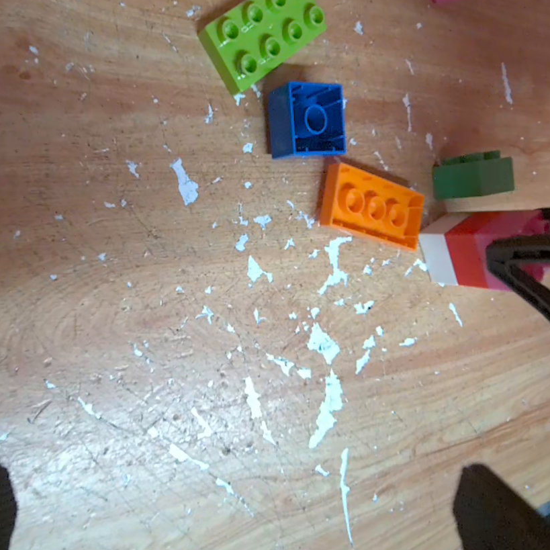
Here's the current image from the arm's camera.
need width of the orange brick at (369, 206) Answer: 3.1 cm.
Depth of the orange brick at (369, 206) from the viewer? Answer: 24.3 cm.
